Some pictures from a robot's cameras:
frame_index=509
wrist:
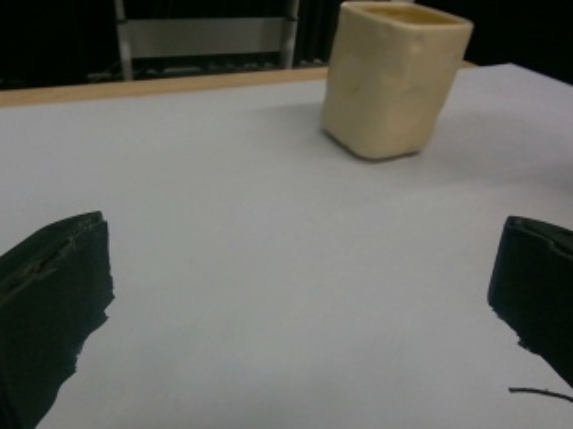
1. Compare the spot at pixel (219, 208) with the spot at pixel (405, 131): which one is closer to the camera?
The spot at pixel (219, 208).
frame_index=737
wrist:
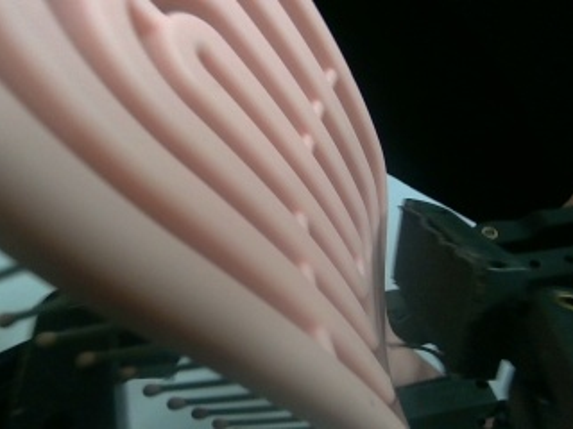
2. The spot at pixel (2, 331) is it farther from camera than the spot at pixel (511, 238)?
Yes.
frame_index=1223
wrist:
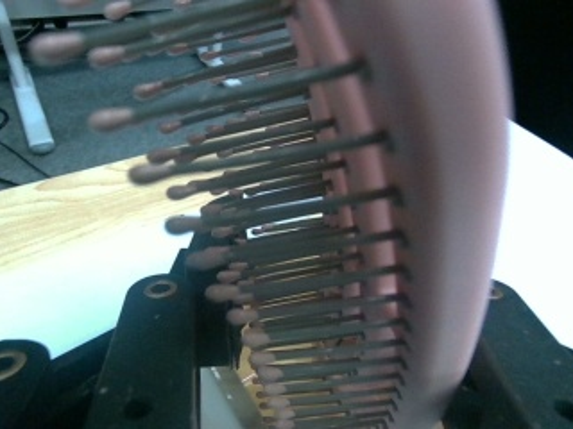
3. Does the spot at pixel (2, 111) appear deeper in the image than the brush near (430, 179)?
Yes.
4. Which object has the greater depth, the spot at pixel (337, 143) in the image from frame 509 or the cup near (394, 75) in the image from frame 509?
The spot at pixel (337, 143) in the image from frame 509.
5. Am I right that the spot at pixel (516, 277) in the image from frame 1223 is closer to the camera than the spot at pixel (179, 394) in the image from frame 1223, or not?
No.
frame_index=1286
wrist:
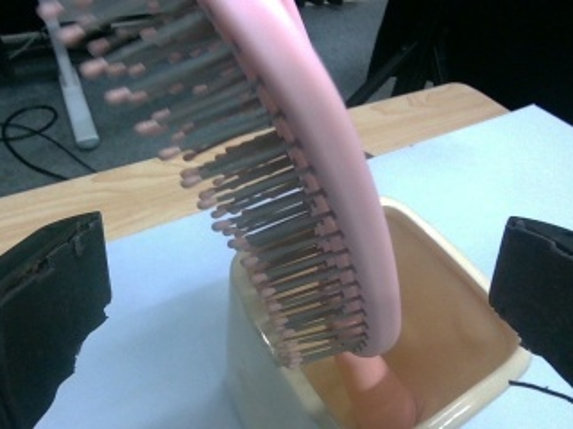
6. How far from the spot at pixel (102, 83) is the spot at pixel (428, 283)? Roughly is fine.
65 inches.
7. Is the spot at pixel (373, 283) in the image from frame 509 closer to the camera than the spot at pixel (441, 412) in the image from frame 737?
No.
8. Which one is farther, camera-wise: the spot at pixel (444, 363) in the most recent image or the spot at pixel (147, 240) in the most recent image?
The spot at pixel (147, 240) in the most recent image.
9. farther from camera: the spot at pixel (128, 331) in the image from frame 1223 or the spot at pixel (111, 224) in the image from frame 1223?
The spot at pixel (111, 224) in the image from frame 1223.
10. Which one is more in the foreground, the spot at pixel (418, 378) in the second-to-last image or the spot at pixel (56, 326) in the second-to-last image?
The spot at pixel (418, 378) in the second-to-last image.
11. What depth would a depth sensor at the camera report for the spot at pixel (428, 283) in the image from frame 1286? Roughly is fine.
6 inches.
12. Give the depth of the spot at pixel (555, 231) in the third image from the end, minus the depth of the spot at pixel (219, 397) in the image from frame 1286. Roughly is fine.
-4 inches.
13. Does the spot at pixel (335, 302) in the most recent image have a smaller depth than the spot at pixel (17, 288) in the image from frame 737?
Yes.
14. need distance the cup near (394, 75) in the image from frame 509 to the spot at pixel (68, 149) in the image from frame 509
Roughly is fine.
10 inches.
